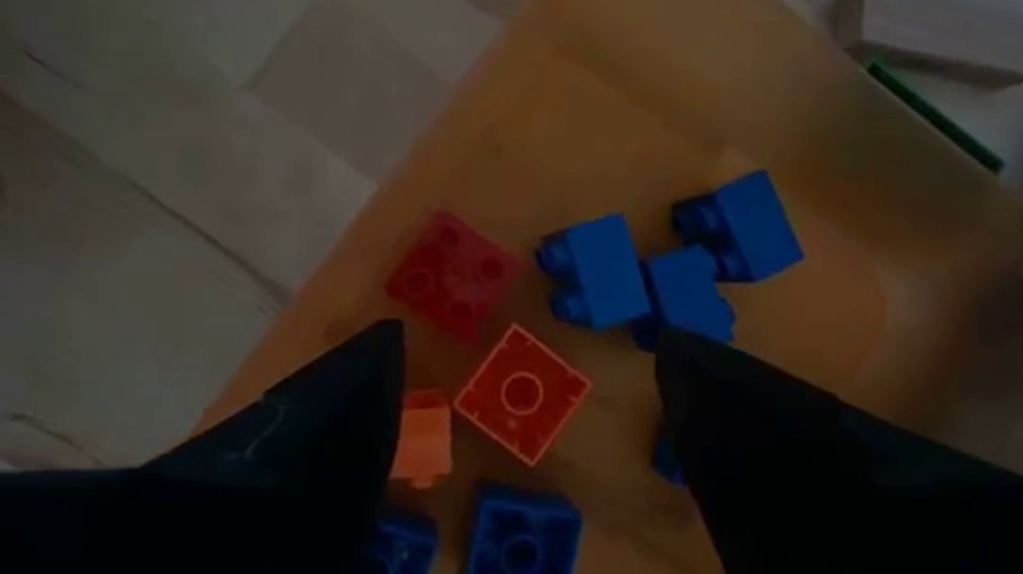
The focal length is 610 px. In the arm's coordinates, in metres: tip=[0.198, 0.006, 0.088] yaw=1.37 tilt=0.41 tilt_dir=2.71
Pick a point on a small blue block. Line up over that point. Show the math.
Small blue block: at (584, 255)
Spot straight below the gripper: (487, 307)
Gap right in the picture ≈ 0.028 m
Gap up in the picture ≈ 0.016 m
Picture right, in the arm's axes = (cos(yaw), sin(yaw)) = (cos(1.37), sin(1.37)) = (0.199, 0.980)
Picture up, in the arm's axes = (-sin(yaw), cos(yaw)) = (-0.980, 0.199)
Move = gap right × picture right + gap up × picture up = 0.028 × (0.199, 0.980) + 0.016 × (-0.980, 0.199) = (-0.010, 0.031) m
Goal = tip + move = (0.198, 0.006) + (-0.010, 0.031) = (0.188, 0.037) m
Length of the move = √((-0.010)² + 0.031²) = 0.033 m
Already lined up (within 0.02 m)? 0.033 ≥ 0.02, so no
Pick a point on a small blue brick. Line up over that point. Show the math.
Small blue brick: at (731, 219)
Spot straight below the gripper: (487, 307)
Gap right in the picture ≈ 0.076 m
Gap up in the picture ≈ 0.028 m
Picture right, in the arm's axes = (cos(yaw), sin(yaw)) = (cos(1.37), sin(1.37)) = (0.199, 0.980)
Picture up, in the arm's axes = (-sin(yaw), cos(yaw)) = (-0.980, 0.199)
Move = gap right × picture right + gap up × picture up = 0.076 × (0.199, 0.980) + 0.028 × (-0.980, 0.199) = (-0.012, 0.080) m
Goal = tip + move = (0.198, 0.006) + (-0.012, 0.080) = (0.186, 0.086) m
Length of the move = √((-0.012)² + 0.080²) = 0.081 m
Already lined up (within 0.02 m)? 0.081 ≥ 0.02, so no
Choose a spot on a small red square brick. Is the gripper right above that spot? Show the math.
Small red square brick: at (522, 394)
Spot straight below the gripper: (487, 307)
Gap right in the picture ≈ 0.011 m
Gap up in the picture ≈ -0.027 m
Picture right, in the arm's axes = (cos(yaw), sin(yaw)) = (cos(1.37), sin(1.37)) = (0.199, 0.980)
Picture up, in the arm's axes = (-sin(yaw), cos(yaw)) = (-0.980, 0.199)
Move = gap right × picture right + gap up × picture up = 0.011 × (0.199, 0.980) + (-0.027) × (-0.980, 0.199) = (0.029, 0.005) m
Goal = tip + move = (0.198, 0.006) + (0.029, 0.005) = (0.227, 0.011) m
Length of the move = √(0.029² + 0.005²) = 0.029 m
Lined up (within 0.02 m)? 0.029 ≥ 0.02, so no
